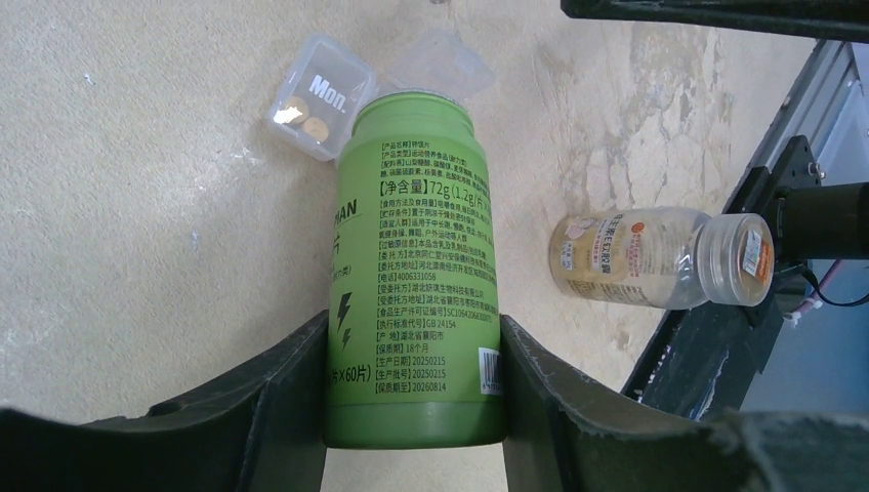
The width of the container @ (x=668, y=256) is 5 centimeters.
